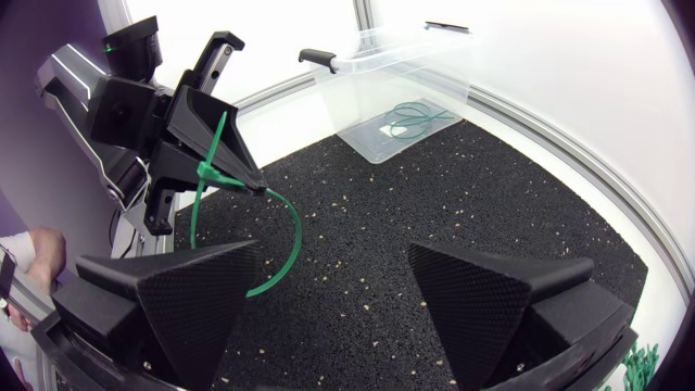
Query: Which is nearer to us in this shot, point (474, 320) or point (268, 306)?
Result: It looks like point (474, 320) is nearer.
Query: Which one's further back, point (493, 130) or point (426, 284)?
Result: It would be point (493, 130).
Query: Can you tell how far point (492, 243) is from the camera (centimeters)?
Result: Maybe 24.7 cm.
